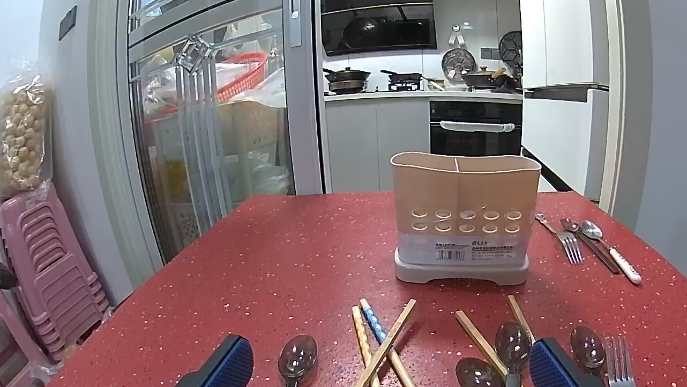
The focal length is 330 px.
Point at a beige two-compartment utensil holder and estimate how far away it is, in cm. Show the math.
Position in the image: (464, 213)
Endpoints: (396, 216), (533, 220)
Apparent size = sqrt((533 - 396)**2 + (220 - 216)**2) = 137 px
Actual size ~ 14.3 cm
Distance from the camera = focal length * actual size / apparent size = 330 * 14.3 / 137 = 34.4 cm
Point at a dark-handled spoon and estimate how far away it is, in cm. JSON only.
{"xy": [298, 358], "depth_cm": 24.4}
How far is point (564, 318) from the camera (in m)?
0.288
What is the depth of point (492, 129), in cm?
183.9
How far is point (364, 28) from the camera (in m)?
2.107
